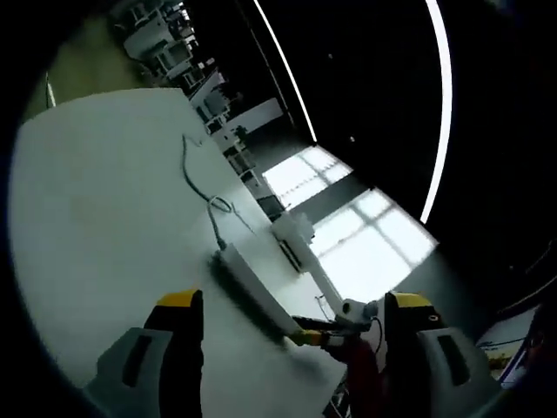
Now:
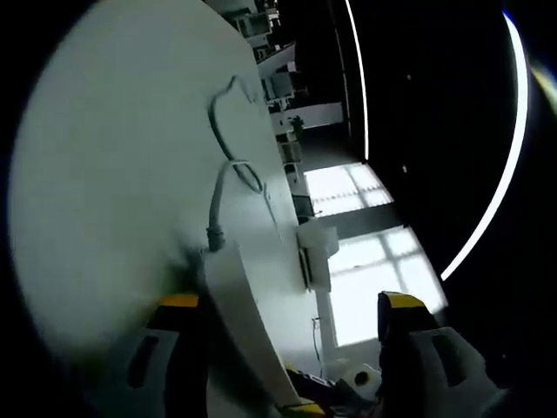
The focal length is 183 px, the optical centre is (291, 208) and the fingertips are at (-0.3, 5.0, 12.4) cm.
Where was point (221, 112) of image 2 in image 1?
[190, 169]
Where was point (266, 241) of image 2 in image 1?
[249, 247]
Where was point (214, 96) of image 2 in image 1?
[182, 160]
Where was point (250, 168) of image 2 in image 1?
[219, 198]
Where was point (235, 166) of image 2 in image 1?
[212, 203]
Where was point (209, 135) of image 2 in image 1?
[187, 190]
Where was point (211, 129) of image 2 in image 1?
[188, 186]
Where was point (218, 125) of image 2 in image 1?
[191, 180]
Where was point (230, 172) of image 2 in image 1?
[211, 208]
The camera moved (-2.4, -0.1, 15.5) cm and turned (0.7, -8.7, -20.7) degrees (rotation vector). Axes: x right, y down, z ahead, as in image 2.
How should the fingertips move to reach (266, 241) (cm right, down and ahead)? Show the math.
In image 1: (249, 247)
Lens distortion: small
Corrected for the turn = (249, 247) rotated by (-0.7, 8.7, 20.7) degrees = (266, 236)
Disparity in y = 236 - 241 = -5 px, too small to triangulate
Depth ≈ 35.5 cm
Right of the camera = (x - centre x) · depth / focal length = (266 - 291) · 35.5 / 183 = -4.8 cm
Down from the camera = (y - centre y) · depth / focal length = (241 - 208) · 35.5 / 183 = 6.4 cm
From the fingertips = (right, down, depth) - fingertips = (-4.8, 6.4, 35.5) - (-0.3, 5.0, 12.4) = (-4.5, 1.4, 23.1) cm
Between the fingers? no
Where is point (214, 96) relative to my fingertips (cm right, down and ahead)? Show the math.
In image 1: (182, 160)
Lens distortion: too large to triangulate
Depth ≈ 19.9 cm
Right of the camera ≈ -10.5 cm
Down from the camera ≈ -15.4 cm
From the fingertips = (right, down, depth) - fingertips = (-10.5, -15.4, 19.9) - (-0.3, 5.0, 12.4) = (-10.2, -20.4, 7.5) cm
Between the fingers? no
